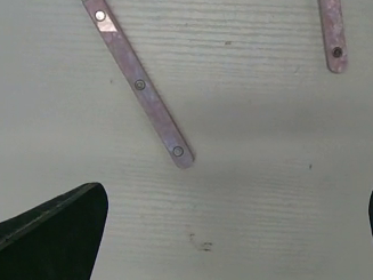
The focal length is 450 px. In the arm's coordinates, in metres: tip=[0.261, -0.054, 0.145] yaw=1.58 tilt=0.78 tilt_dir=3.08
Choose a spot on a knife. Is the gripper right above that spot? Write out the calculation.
Knife: at (111, 32)
Spot straight below the gripper: (230, 149)
Error right in the picture ≈ -0.071 m
Error up in the picture ≈ 0.070 m
Picture right, in the arm's axes = (cos(yaw), sin(yaw)) = (cos(1.58), sin(1.58)) = (-0.009, 1.000)
Picture up, in the arm's axes = (-sin(yaw), cos(yaw)) = (-1.000, -0.009)
Move = error right * picture right + error up * picture up = -0.071 * (-0.009, 1.000) + 0.070 * (-1.000, -0.009) = (-0.069, -0.072) m
Target = tip + move = (0.261, -0.054) + (-0.069, -0.072) = (0.192, -0.126) m
Length of the move = sqrt((-0.069)^2 + (-0.072)^2) = 0.100 m
Lined up (within 0.02 m)? 0.100 >= 0.02, so no
